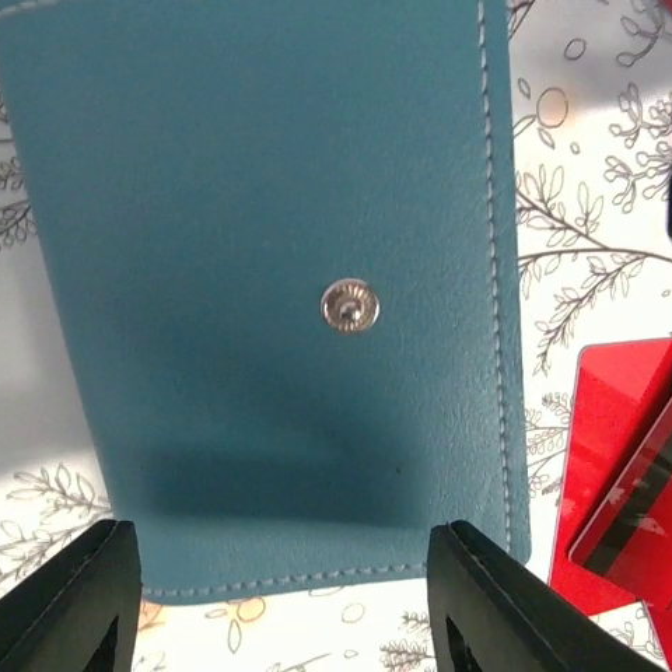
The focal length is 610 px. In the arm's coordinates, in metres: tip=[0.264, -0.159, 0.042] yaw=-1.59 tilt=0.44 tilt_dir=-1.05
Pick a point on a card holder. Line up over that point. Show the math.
Card holder: pixel (262, 140)
Where the gripper would land: (263, 520)
Offset right in the picture ≈ 0.000 m
Offset up in the picture ≈ 0.063 m
Picture right, in the arm's axes = (cos(yaw), sin(yaw)) = (cos(-1.59), sin(-1.59)) = (-0.019, -1.000)
Picture up, in the arm's axes = (-sin(yaw), cos(yaw)) = (1.000, -0.019)
Move = offset right × picture right + offset up × picture up = 0.000 × (-0.019, -1.000) + 0.063 × (1.000, -0.019) = (0.063, -0.001) m
Goal = tip + move = (0.264, -0.159) + (0.063, -0.001) = (0.327, -0.160) m
Distance to move = √(0.063² + (-0.001)²) = 0.063 m
Lined up before moving (within 0.02 m)? 0.063 ≥ 0.02, so no
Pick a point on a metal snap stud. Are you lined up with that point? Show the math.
Metal snap stud: pixel (349, 297)
Where the gripper would land: (263, 520)
Offset right in the picture ≈ 0.012 m
Offset up in the picture ≈ 0.039 m
Picture right, in the arm's axes = (cos(yaw), sin(yaw)) = (cos(-1.59), sin(-1.59)) = (-0.019, -1.000)
Picture up, in the arm's axes = (-sin(yaw), cos(yaw)) = (1.000, -0.019)
Move = offset right × picture right + offset up × picture up = 0.012 × (-0.019, -1.000) + 0.039 × (1.000, -0.019) = (0.039, -0.013) m
Goal = tip + move = (0.264, -0.159) + (0.039, -0.013) = (0.303, -0.172) m
Distance to move = √(0.039² + (-0.013)²) = 0.041 m
Lined up (within 0.02 m)? 0.041 ≥ 0.02, so no
